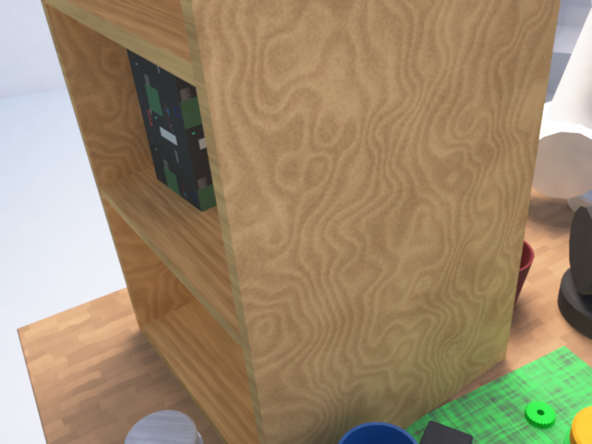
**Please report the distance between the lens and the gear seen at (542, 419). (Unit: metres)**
0.604

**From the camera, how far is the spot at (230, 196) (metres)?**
0.364

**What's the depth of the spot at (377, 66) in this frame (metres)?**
0.389

